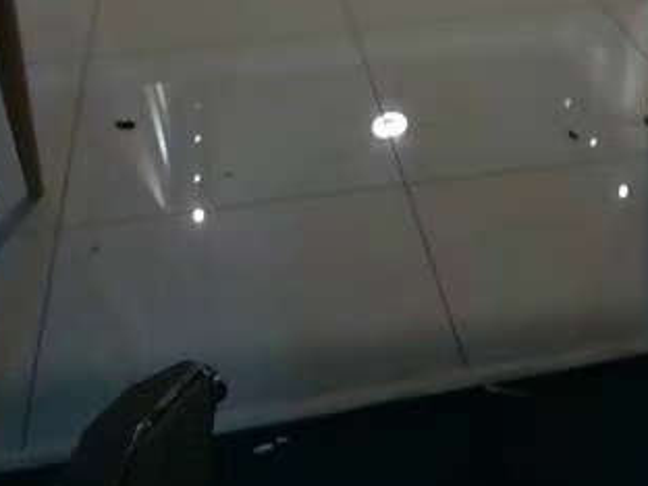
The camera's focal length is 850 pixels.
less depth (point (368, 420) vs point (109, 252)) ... point (368, 420)
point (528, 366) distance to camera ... 1.05 m
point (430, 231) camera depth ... 1.26 m
